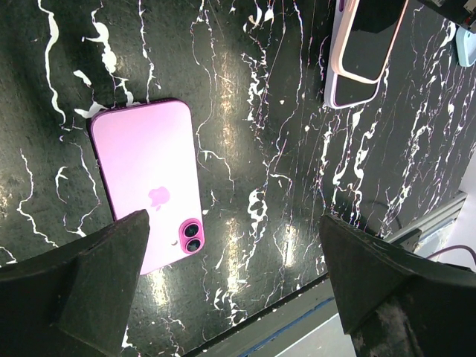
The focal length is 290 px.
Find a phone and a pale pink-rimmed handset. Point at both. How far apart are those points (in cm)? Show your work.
Phone: at (143, 143), depth: about 20.9 cm
Pale pink-rimmed handset: at (339, 48), depth: about 25.1 cm
Offset in the image plane: about 18.0 cm
Depth offset = 25.1 - 20.9 = 4.2 cm
Distance = sqrt(offset in the image plane^2 + depth offset^2) = sqrt(18.0^2 + 4.2^2) = 18.5 cm
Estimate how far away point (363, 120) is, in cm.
35.1
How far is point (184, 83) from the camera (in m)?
0.21
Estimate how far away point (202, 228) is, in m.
0.27
